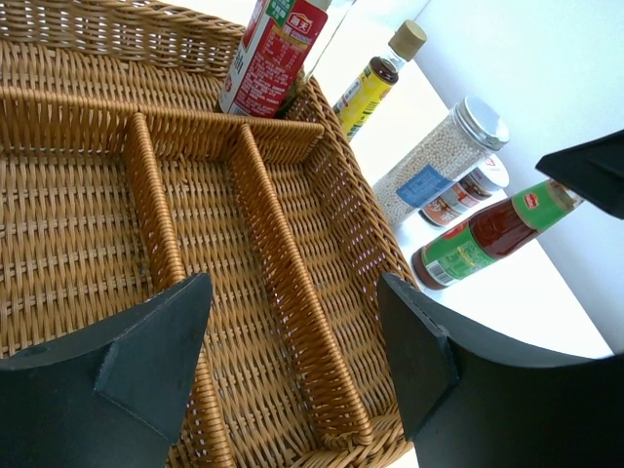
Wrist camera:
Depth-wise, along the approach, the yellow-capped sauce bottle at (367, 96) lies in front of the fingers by 293 millimetres.
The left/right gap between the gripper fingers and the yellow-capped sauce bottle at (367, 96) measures 71 millimetres to the right.
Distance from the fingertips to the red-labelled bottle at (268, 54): 208 millimetres.
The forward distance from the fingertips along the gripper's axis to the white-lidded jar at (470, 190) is 240 millimetres.
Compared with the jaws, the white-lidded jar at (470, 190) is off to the right.
